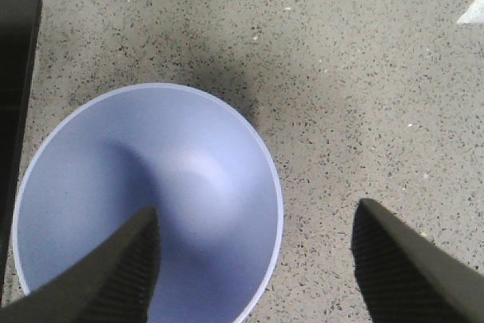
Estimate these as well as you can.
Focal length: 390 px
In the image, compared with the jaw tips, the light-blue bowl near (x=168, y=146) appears higher.
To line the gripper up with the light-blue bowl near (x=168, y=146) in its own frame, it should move 62 mm to the left and 39 mm down.
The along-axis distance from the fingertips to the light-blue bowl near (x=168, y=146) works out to 155 mm.
